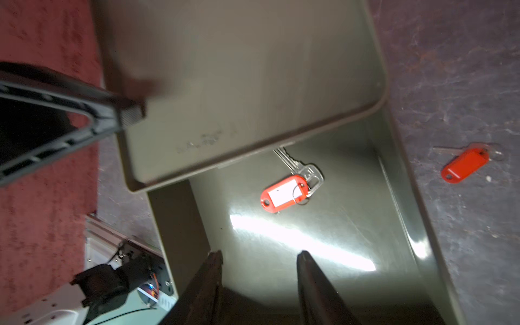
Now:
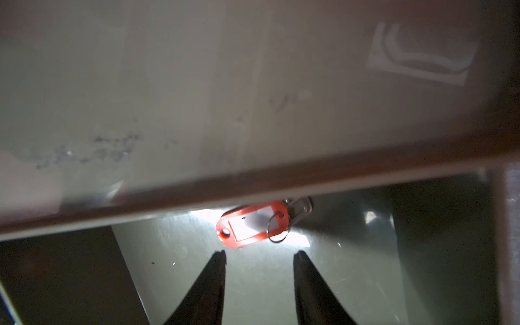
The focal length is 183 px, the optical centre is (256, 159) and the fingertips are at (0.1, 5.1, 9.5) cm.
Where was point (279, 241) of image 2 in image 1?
[303, 204]
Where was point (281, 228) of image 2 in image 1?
[304, 195]
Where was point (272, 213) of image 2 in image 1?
[296, 184]
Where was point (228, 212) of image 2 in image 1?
[268, 187]
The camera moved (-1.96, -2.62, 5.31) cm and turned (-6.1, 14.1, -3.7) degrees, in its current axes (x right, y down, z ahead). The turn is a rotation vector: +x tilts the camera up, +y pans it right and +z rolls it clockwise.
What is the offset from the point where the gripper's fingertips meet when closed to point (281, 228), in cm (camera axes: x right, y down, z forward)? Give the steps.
Match in image 1: (304, 195)
Lens distortion: small
Corrected for the turn = (304, 195) rotated by (6.1, -14.1, 3.7) degrees = (256, 176)
Disparity in y = 176 - 228 = -52 px
Pixels from centre = 176 - 159 = 17 px
Depth = (focal length * move down - pixels from centre * move ahead) / disparity = (183 * (-2.62) - 17 * 5.31) / (-52) = (-479.46 - 90.27) / (-52) = -569.73 / (-52) = 11.0 cm
Right of the camera ~ 1.5 cm
Down from the camera ~ 3.9 cm
From the fingertips = (right, down, depth) - fingertips = (1.5, 3.9, 11.0) - (0.1, 5.1, 9.5) = (1.4, -1.2, 1.5) cm
Is that point where the fingertips would close? no
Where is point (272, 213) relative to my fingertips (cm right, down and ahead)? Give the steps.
Match in image 1: (296, 184)
Lens distortion: small
Corrected for the turn = (296, 184) rotated by (6.1, -14.1, 3.7) degrees = (249, 165)
Disparity in y = 165 - 213 = -48 px
Pixels from centre = 165 - 159 = 6 px
Depth = (focal length * move down - pixels from centre * move ahead) / disparity = (183 * (-2.62) - 6 * 5.31) / (-48) = (-479.46 - 31.86) / (-48) = -511.32 / (-48) = 10.7 cm
Right of the camera = (x - centre x) * depth / focal length = (272 - 256) * 10.7 / 183 = 0.9 cm
Down from the camera = (y - centre y) * depth / focal length = (213 - 159) * 10.7 / 183 = 3.2 cm
From the fingertips = (right, down, depth) - fingertips = (0.9, 3.2, 10.7) - (0.1, 5.1, 9.5) = (0.8, -1.9, 1.2) cm
Is that point where the fingertips would close? no
